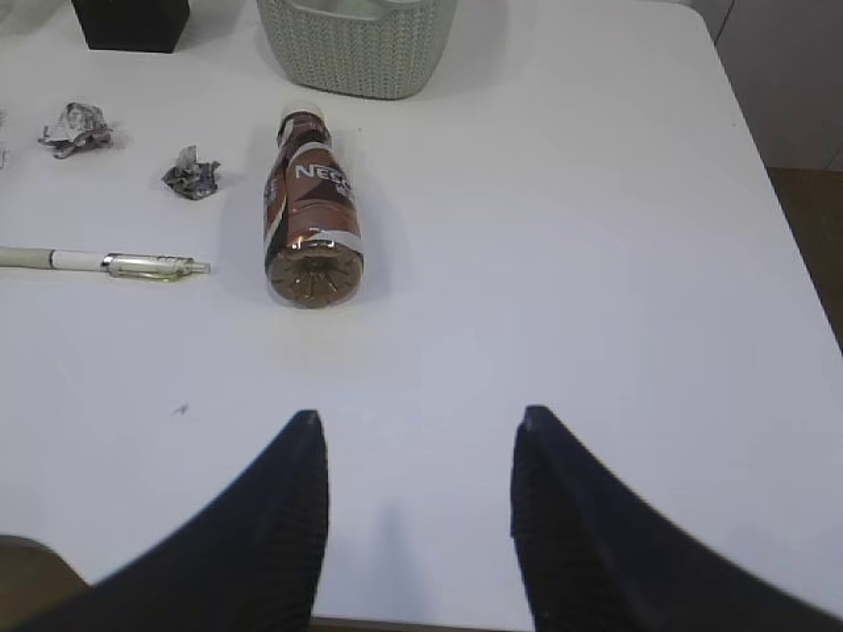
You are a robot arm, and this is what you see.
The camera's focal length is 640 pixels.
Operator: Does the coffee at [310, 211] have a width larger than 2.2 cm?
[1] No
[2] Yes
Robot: 2
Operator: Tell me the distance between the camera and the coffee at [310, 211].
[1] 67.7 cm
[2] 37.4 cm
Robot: 2
